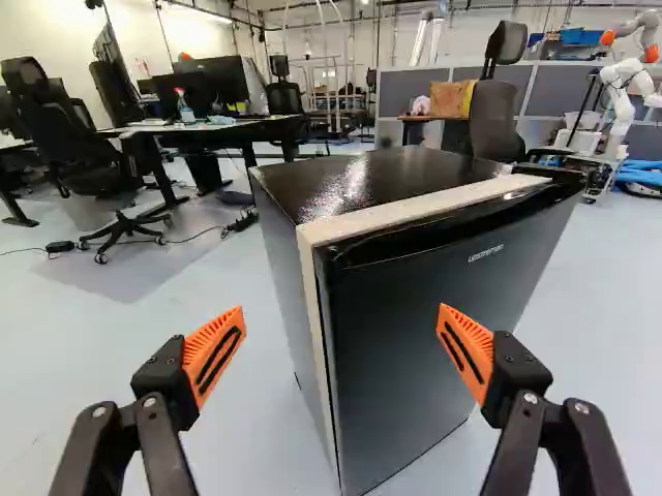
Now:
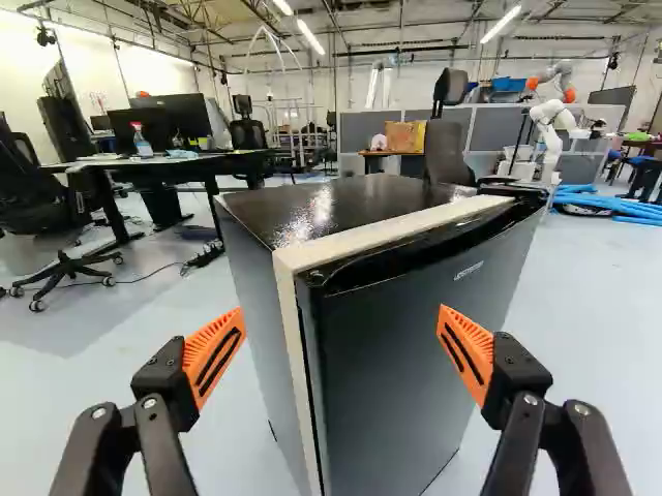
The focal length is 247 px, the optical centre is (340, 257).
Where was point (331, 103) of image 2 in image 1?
[373, 59]
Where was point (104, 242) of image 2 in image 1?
[155, 204]
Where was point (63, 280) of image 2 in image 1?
[122, 237]
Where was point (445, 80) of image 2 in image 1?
[499, 35]
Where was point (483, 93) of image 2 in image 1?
[548, 48]
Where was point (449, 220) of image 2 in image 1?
[470, 202]
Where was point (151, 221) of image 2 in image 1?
[195, 186]
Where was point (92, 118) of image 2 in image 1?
[139, 82]
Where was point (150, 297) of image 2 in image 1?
[195, 256]
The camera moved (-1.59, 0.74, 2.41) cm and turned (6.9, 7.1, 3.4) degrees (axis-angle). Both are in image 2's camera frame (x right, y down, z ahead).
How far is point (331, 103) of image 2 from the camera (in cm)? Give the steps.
Same point in image 1: (373, 59)
Lens distortion: small
With the camera's turn undone = (373, 59) rotated by (-6.9, -7.1, -3.4) degrees = (331, 104)
Parallax in y = 104 - 103 = 1 px, too small to triangulate
Depth by eye ≈ 641.6 cm
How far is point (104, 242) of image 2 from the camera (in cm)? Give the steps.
Same point in image 1: (155, 204)
Lens distortion: small
With the camera's turn undone = (155, 204) rotated by (-6.9, -7.1, -3.4) degrees = (104, 243)
Parallax in y = 243 - 242 = 1 px, too small to triangulate
Depth by eye ≈ 238.4 cm
